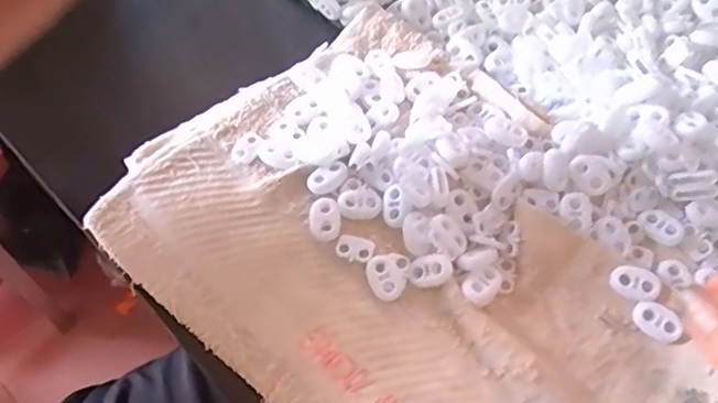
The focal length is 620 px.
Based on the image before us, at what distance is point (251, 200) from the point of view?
1.030 ft

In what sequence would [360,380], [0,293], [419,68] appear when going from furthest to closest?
1. [0,293]
2. [419,68]
3. [360,380]

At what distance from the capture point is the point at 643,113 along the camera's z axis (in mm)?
322

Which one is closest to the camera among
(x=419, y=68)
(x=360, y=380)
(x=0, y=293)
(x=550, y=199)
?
(x=360, y=380)

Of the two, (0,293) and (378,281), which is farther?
(0,293)

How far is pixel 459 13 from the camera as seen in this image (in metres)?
0.380

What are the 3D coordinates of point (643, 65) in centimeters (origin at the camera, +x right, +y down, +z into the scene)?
(15.8, -7.5, 34.1)

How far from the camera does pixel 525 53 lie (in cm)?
36.3

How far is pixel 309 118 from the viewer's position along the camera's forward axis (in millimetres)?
338

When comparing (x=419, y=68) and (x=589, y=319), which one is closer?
(x=589, y=319)

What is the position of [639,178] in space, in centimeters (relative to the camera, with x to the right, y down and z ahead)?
(14.3, -1.2, 31.4)

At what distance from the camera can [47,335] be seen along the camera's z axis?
1.026 meters

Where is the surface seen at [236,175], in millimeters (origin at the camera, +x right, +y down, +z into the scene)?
(-64, -14, 322)

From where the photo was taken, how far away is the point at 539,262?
297 mm

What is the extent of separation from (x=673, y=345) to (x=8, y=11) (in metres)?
0.308

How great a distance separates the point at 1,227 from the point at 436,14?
843 millimetres

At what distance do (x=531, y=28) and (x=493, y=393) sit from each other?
218 millimetres

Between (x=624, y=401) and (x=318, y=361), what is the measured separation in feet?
0.451

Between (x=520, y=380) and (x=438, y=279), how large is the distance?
57 mm

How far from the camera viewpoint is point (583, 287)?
0.298 meters

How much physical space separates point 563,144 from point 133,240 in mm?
221

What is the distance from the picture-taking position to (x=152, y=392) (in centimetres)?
39.0
